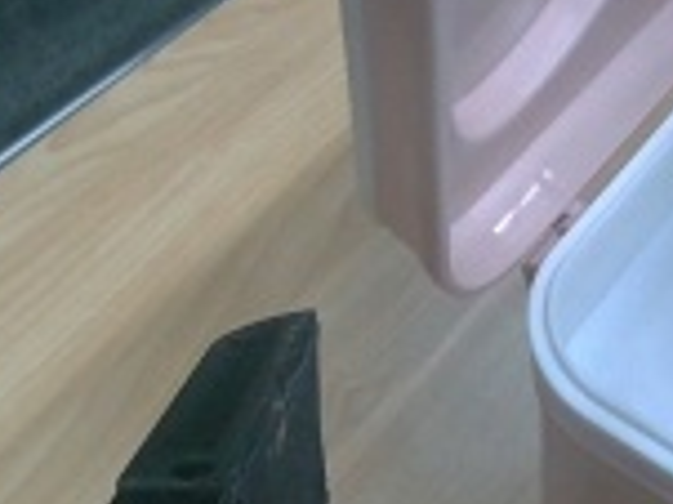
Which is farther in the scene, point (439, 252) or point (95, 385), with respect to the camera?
point (95, 385)

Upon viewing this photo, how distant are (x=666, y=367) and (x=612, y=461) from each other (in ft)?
0.12

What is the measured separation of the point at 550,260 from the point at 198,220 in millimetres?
221

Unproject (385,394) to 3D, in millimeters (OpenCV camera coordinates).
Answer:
(18, 50, 332)

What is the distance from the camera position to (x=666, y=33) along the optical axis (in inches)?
8.62

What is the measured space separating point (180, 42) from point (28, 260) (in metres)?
0.13

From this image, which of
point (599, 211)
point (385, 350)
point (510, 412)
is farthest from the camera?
point (385, 350)

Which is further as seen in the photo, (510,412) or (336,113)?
(336,113)

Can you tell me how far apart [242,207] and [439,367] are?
109 millimetres

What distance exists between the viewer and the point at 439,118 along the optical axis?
0.478 feet

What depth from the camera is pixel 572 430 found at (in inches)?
7.17

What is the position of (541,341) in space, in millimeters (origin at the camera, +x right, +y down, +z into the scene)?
(41, 18, 187)

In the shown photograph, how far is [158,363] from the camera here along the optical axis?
1.162 feet

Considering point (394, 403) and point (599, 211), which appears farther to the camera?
point (394, 403)

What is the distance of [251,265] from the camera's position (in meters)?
0.38

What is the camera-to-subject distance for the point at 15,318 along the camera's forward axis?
1.237 feet

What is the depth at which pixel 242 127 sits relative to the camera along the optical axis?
421mm

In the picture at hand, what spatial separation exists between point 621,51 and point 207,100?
25.1 centimetres

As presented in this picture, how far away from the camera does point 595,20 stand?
200 millimetres

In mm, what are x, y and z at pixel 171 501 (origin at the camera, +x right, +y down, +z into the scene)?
(-12, 19, 72)

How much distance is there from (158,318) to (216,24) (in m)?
0.16

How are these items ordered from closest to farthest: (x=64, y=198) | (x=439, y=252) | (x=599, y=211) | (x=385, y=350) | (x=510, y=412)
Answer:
(x=439, y=252) < (x=599, y=211) < (x=510, y=412) < (x=385, y=350) < (x=64, y=198)

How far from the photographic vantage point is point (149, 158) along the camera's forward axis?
417 millimetres
